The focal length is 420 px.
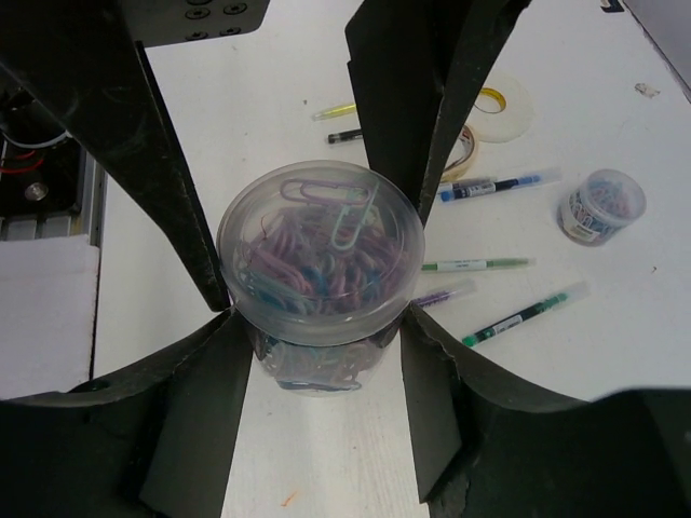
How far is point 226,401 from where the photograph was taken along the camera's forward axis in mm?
110

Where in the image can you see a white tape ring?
(506, 106)

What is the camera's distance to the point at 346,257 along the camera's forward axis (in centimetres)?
12.0

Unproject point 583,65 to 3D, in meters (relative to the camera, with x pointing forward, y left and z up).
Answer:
(0.548, -0.312, 0.263)

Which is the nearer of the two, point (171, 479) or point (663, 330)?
point (171, 479)

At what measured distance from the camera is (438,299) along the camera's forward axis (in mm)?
387

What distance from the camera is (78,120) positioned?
72mm

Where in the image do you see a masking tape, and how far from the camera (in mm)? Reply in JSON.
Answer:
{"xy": [466, 151], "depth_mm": 461}

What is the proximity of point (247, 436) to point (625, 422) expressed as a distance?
32.9cm

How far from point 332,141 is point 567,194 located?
0.855ft

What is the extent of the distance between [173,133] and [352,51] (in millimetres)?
78

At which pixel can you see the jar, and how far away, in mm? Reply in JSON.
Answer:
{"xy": [321, 260], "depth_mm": 119}

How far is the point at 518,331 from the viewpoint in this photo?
38.3 cm

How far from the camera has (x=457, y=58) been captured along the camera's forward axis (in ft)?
0.318

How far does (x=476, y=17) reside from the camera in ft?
0.295

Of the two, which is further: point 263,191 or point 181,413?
point 263,191

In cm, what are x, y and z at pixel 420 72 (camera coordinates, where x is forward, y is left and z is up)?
(10.7, -1.9, 4.9)

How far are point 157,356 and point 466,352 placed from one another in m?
0.071

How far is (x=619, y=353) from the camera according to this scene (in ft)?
1.255

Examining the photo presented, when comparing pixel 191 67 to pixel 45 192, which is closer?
pixel 45 192
